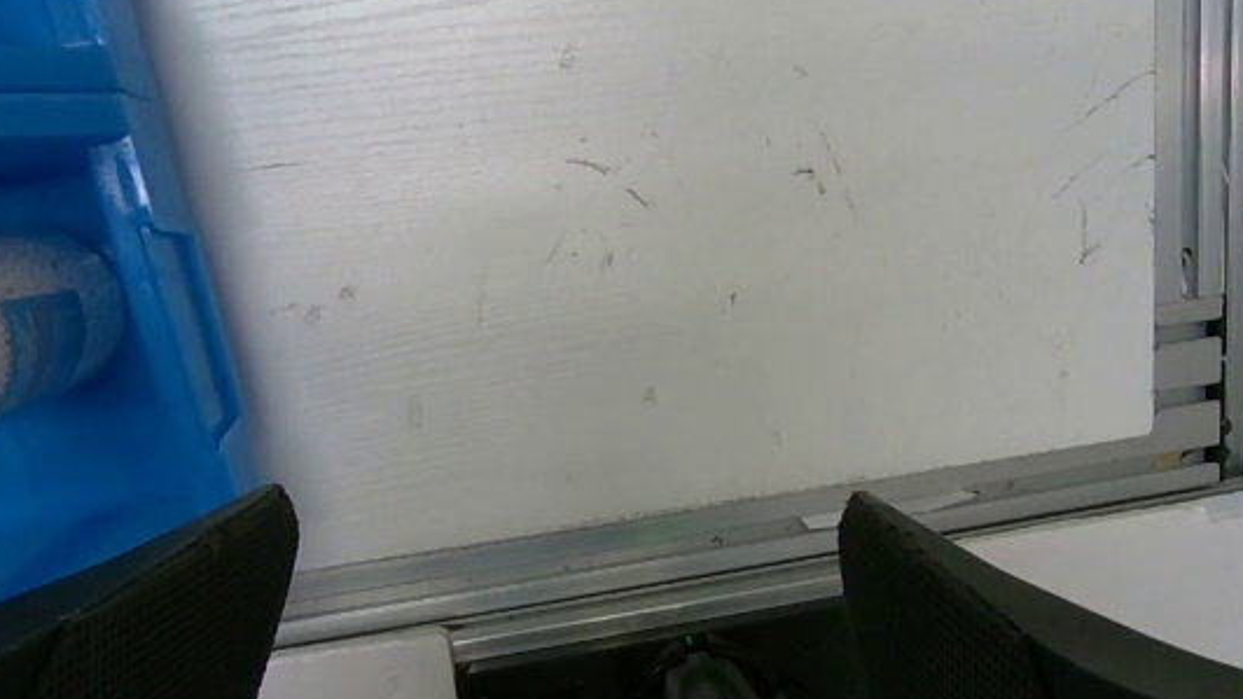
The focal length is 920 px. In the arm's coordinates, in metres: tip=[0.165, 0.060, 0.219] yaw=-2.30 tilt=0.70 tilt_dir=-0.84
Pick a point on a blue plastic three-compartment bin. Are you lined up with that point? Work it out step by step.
Blue plastic three-compartment bin: pixel (19, 127)
Going straight down, the gripper lands at: (534, 347)
Gap right in the image ≈ -0.140 m
Gap up in the image ≈ 0.071 m
Image right, in the arm's axes = (cos(yaw), sin(yaw)) = (cos(-2.30), sin(-2.30)) = (-0.666, -0.746)
Image up, in the arm's axes = (-sin(yaw), cos(yaw)) = (0.746, -0.666)
Move = gap right × image right + gap up × image up = -0.140 × (-0.666, -0.746) + 0.071 × (0.746, -0.666) = (0.146, 0.057) m
Goal = tip + move = (0.165, 0.060) + (0.146, 0.057) = (0.311, 0.117) m
Length of the move = √(0.146² + 0.057²) = 0.157 m
Lined up (within 0.02 m)? 0.157 ≥ 0.02, so no
